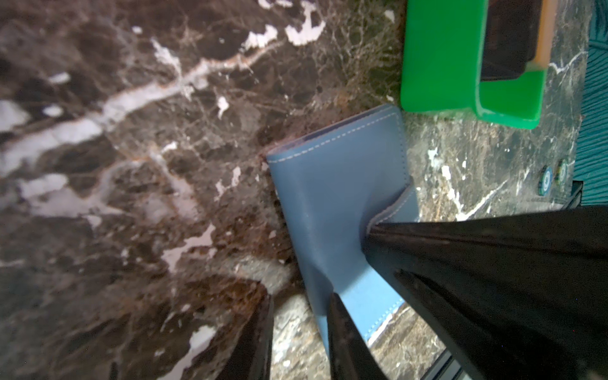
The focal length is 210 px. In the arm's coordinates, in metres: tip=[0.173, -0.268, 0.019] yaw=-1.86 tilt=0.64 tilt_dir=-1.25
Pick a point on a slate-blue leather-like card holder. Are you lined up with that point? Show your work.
Slate-blue leather-like card holder: at (340, 174)
Spot straight below the gripper: (285, 294)
Error right in the picture ≈ 0.017 m
Error up in the picture ≈ 0.054 m
Picture right, in the arm's axes = (cos(yaw), sin(yaw)) = (cos(-1.86), sin(-1.86)) = (-0.285, -0.958)
Picture up, in the arm's axes = (-sin(yaw), cos(yaw)) = (0.958, -0.285)
Move = error right × picture right + error up × picture up = 0.017 × (-0.285, -0.958) + 0.054 × (0.958, -0.285) = (0.047, -0.032) m
New position = tip + move = (0.173, -0.268) + (0.047, -0.032) = (0.220, -0.300) m
Length of the move = √(0.047² + (-0.032)²) = 0.057 m
Lined up (within 0.02 m)? 0.057 ≥ 0.02, so no
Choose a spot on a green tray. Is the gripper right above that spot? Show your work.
Green tray: at (442, 86)
Spot straight below the gripper: (285, 294)
Error right in the picture ≈ 0.068 m
Error up in the picture ≈ 0.092 m
Picture right, in the arm's axes = (cos(yaw), sin(yaw)) = (cos(-1.86), sin(-1.86)) = (-0.285, -0.958)
Picture up, in the arm's axes = (-sin(yaw), cos(yaw)) = (0.958, -0.285)
Move = error right × picture right + error up × picture up = 0.068 × (-0.285, -0.958) + 0.092 × (0.958, -0.285) = (0.069, -0.091) m
New position = tip + move = (0.173, -0.268) + (0.069, -0.091) = (0.242, -0.359) m
Length of the move = √(0.069² + (-0.091)²) = 0.114 m
Lined up (within 0.02 m)? 0.114 ≥ 0.02, so no
